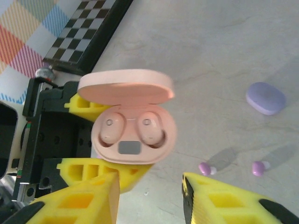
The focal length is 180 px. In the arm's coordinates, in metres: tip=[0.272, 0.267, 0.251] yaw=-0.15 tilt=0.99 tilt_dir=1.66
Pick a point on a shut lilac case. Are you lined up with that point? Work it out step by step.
Shut lilac case: pixel (266, 98)
Going straight down, the gripper lands at: (202, 199)
Offset right in the image ≈ 0.123 m
Offset up in the image ≈ 0.142 m
Image right, in the arm's axes = (cos(yaw), sin(yaw)) = (cos(-0.15), sin(-0.15)) = (0.989, -0.149)
Image up, in the arm's axes = (-sin(yaw), cos(yaw)) = (0.149, 0.989)
Move = offset right × image right + offset up × image up = 0.123 × (0.989, -0.149) + 0.142 × (0.149, 0.989) = (0.143, 0.122) m
New position = tip + move = (0.272, 0.267) + (0.143, 0.122) = (0.415, 0.389) m
Distance to move = √(0.143² + 0.122²) = 0.188 m
Lined up (within 0.02 m)? 0.188 ≥ 0.02, so no
